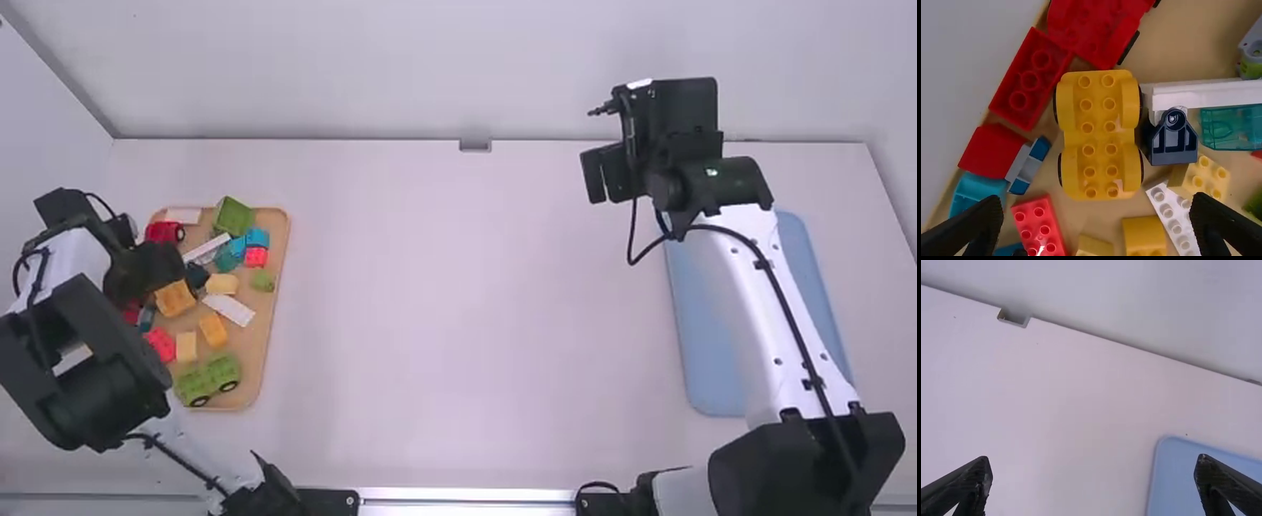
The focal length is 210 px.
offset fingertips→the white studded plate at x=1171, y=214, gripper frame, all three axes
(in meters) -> 0.064m right; 0.069m down; 0.057m forward
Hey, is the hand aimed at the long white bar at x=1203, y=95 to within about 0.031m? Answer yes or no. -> no
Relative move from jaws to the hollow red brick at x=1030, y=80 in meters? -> 0.048m left; 0.039m up; 0.081m forward
